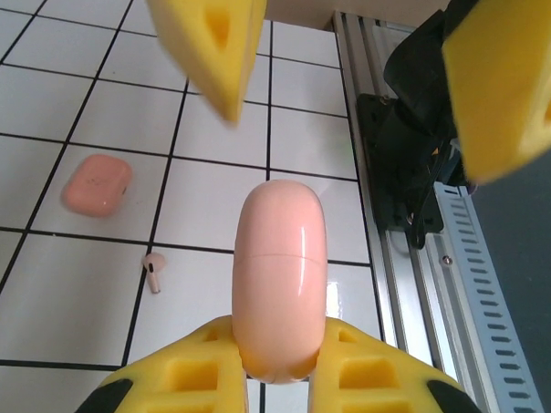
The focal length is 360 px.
Camera distance of the pale disc located at (279, 272)? Give it in millimetres. A rough figure will do. Answer in a sentence.
=> The distance from the camera to the pale disc located at (279, 272) comes out to 69 mm.
Based on this photo, what's the distance between the salmon charging case located at (97, 184) and the desk located at (60, 98)? Give it in millimetres. A rough figure will do. Answer in a sentence.
=> The salmon charging case located at (97, 184) and the desk located at (60, 98) are 140 mm apart.
Need depth of the spot at pixel (500, 284) from the camera. Give it in millimetres. A rough figure will do. Answer in a sentence.
=> The camera sees the spot at pixel (500, 284) at a depth of 354 mm.
does the camera sit more than 200 mm from the desk located at (60, 98)
=> Yes
Compute the depth difference, the salmon charging case located at (97, 184) minus the spot at pixel (121, 359). Give it in millimetres. A rough figure will do. Answer in a sentence.
=> Measured from the camera, the salmon charging case located at (97, 184) sits behind the spot at pixel (121, 359) by 52 mm.
What's the depth to the spot at pixel (431, 267)? Give it in millimetres. A rough figure will do. Answer in a sentence.
=> The camera is separated from the spot at pixel (431, 267) by 348 mm.
Give the depth of the spot at pixel (400, 225) relative to the camera. Give it in millimetres. A rough figure will do. Answer in a sentence.
=> From where the picture was taken, the spot at pixel (400, 225) is about 360 mm away.
Compute the depth of the spot at pixel (246, 146) in camera coordinates. Give it in millimetres. A rough figure will do. Answer in a sentence.
=> Measured from the camera, the spot at pixel (246, 146) is 389 mm away.
